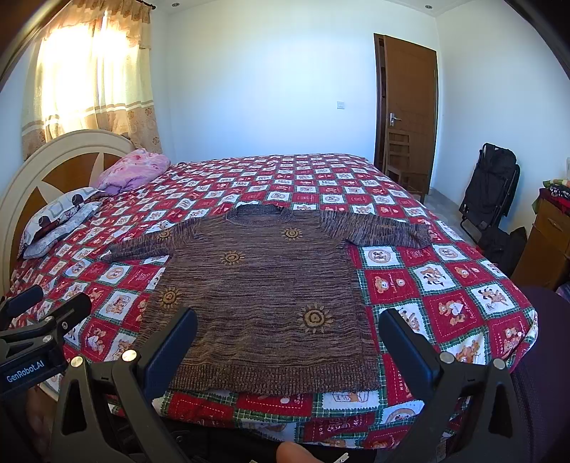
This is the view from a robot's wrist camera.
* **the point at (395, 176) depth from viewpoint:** 7 ft
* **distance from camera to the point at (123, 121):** 4 ft
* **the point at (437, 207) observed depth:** 7 ft
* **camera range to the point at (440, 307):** 1 ft
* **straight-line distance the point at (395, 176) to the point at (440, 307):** 7 ft
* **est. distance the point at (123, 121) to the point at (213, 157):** 4 ft
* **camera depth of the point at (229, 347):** 1 ft
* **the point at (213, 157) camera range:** 8 ft
